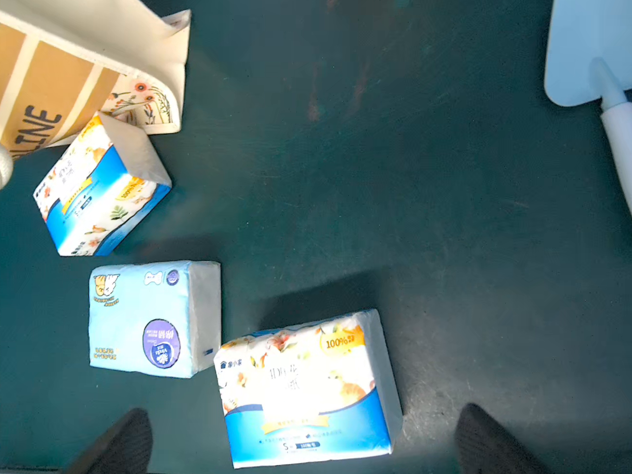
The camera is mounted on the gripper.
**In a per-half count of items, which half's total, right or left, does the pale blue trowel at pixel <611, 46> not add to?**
Left

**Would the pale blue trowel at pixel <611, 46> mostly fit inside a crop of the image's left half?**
No

